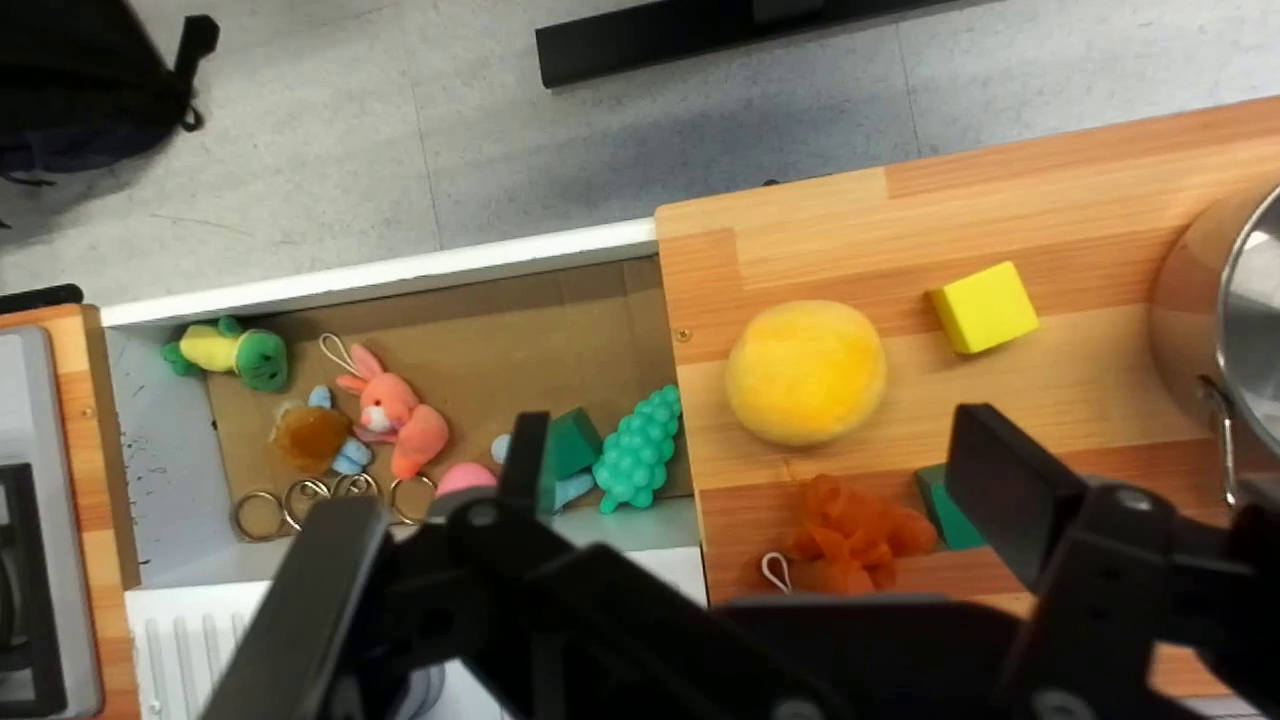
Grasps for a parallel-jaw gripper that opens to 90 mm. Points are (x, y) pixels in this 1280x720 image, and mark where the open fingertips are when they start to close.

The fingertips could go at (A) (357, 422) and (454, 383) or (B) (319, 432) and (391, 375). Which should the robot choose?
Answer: A

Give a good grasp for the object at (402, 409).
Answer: [[347, 355], [450, 453]]

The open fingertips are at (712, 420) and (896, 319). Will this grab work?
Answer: Yes

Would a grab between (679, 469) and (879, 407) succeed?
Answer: No

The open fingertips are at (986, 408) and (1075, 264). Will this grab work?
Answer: No

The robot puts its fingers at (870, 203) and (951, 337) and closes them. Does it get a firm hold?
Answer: No

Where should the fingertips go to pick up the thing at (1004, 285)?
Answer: [[915, 332], [1032, 284]]

